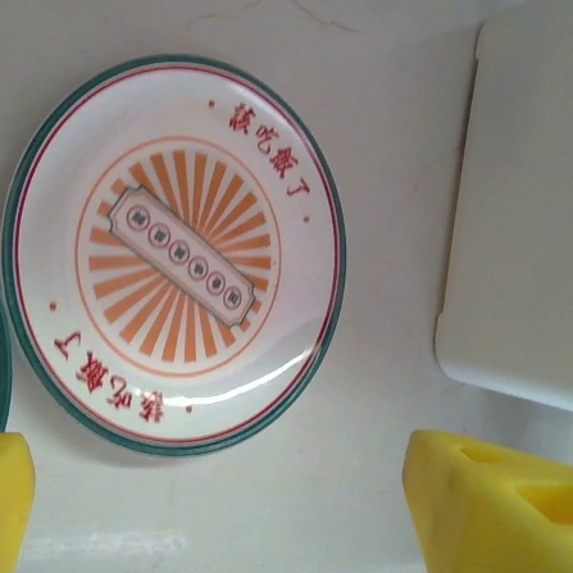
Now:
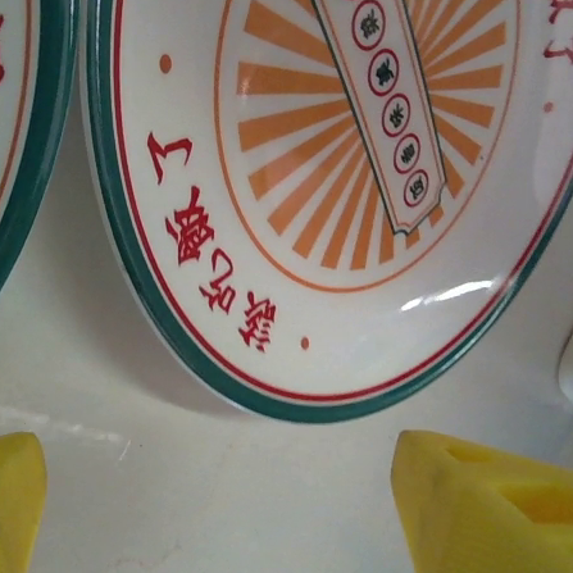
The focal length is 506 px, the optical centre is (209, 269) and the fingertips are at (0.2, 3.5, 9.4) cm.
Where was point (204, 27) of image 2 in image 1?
[67, 281]
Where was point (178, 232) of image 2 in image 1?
[86, 377]
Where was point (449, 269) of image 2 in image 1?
[281, 332]
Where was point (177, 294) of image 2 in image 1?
[93, 407]
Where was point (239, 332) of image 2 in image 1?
[140, 415]
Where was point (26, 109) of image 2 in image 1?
out of view
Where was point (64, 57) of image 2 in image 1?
[5, 328]
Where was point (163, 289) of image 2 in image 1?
[84, 407]
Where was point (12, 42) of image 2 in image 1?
out of view
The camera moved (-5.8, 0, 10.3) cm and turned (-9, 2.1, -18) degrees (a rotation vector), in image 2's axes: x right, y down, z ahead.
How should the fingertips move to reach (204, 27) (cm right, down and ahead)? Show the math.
Match in image 1: (67, 281)
Lens distortion: small
Corrected for the turn = (67, 281) rotated by (9, -2.1, 18) degrees = (61, 153)
Disparity in x = 61 − 204 = -143 px
Pixels from centre = 61 − 209 = -148 px
Depth = (focal length × move right − pixels from centre × move ahead) ÷ disparity = (506 × (-5.8) − (-148) × 10.3) ÷ (-143) = (-2934.8 − (-1524.4)) ÷ (-143) = -1410.4 ÷ (-143) = 9.9 cm
Right of the camera = (x − centre x) × depth ÷ focal length = (204 − 209) × 9.9 ÷ 506 = -0.1 cm
Down from the camera = (y − centre y) × depth ÷ focal length = (27 − 269) × 9.9 ÷ 506 = -4.7 cm
From the fingertips = (right, down, depth) − fingertips = (-0.1, -4.7, 9.9) − (0.2, 3.5, 9.4) = (-0.3, -8.2, 0.5) cm
Is that point where the fingertips would close? no
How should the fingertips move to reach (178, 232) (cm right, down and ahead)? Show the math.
Match in image 1: (86, 377)
Lens distortion: small
Corrected for the turn = (86, 377) rotated by (9, -2.1, 18) degrees = (53, 252)
Disparity in x = 53 − 178 = -125 px
Pixels from centre = 53 − 209 = -156 px
Depth = (focal length × move right − pixels from centre × move ahead) ÷ disparity = (506 × (-5.8) − (-156) × 10.3) ÷ (-125) = (-2934.8 − (-1606.8)) ÷ (-125) = -1328 ÷ (-125) = 10.6 cm
Right of the camera = (x − centre x) × depth ÷ focal length = (178 − 209) × 10.6 ÷ 506 = -0.6 cm
Down from the camera = (y − centre y) × depth ÷ focal length = (232 − 269) × 10.6 ÷ 506 = -0.8 cm
From the fingertips = (right, down, depth) − fingertips = (-0.6, -0.8, 10.6) − (0.2, 3.5, 9.4) = (-0.8, -4.3, 1.2) cm
Is that point where the fingertips would close? no
